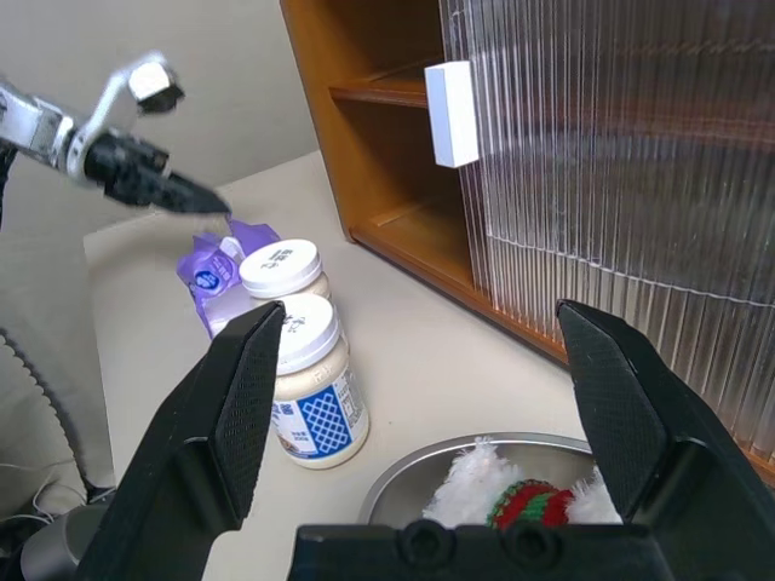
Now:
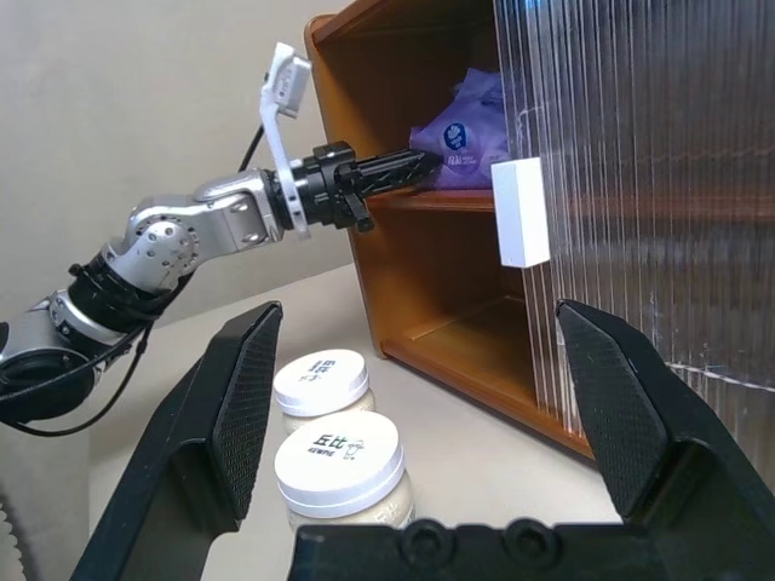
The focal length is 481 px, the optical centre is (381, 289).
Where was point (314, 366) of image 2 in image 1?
[274, 255]
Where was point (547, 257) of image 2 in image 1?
[477, 156]
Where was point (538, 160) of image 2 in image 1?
[467, 63]
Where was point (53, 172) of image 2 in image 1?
[15, 48]
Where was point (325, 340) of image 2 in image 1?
[301, 226]
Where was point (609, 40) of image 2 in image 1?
out of view
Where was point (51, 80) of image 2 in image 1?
out of view
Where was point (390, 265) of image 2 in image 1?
[356, 155]
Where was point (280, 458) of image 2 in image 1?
hidden
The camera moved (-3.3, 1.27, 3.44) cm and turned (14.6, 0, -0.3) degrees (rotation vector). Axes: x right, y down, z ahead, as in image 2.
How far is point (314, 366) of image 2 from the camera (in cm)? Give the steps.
In image 1: (274, 255)
Lens distortion: small
Corrected for the turn = (274, 255) rotated by (-14.6, 0, 0.3) degrees = (272, 378)
Disparity in x = 272 − 314 = -42 px
Pixels from centre = 272 − 381 = -109 px
Depth = (focal length × move right − pixels from centre × move ahead) / disparity = (481 × (-3.3) − (-109) × 3.44) / (-42) = (-1587.3 − (-374.96)) / (-42) = -1212.34 / (-42) = 28.9 cm
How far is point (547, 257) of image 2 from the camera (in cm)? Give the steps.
In image 1: (477, 156)
Lens distortion: small
Corrected for the turn = (477, 156) rotated by (-14.6, 0, 0.3) degrees = (474, 282)
Disparity in x = 474 − 547 = -73 px
Pixels from centre = 474 − 381 = 93 px
Depth = (focal length × move right − pixels from centre × move ahead) / disparity = (481 × (-3.3) − 93 × 3.44) / (-73) = (-1587.3 − 319.92) / (-73) = -1907.22 / (-73) = 26.1 cm
